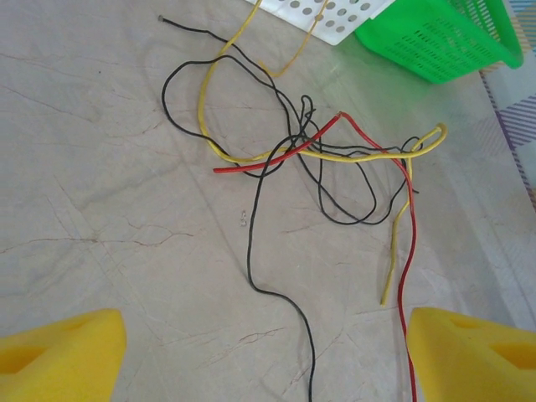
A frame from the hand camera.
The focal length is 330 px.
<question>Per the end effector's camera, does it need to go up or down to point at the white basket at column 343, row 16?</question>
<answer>up</answer>
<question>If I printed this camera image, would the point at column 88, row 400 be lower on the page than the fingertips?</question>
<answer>yes</answer>
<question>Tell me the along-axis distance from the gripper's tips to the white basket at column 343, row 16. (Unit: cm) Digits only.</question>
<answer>28.3</answer>
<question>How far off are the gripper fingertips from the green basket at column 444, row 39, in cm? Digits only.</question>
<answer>39.8</answer>
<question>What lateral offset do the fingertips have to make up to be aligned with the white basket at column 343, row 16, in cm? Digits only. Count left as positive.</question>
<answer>-7.5</answer>
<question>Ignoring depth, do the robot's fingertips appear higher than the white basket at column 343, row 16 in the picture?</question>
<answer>no</answer>
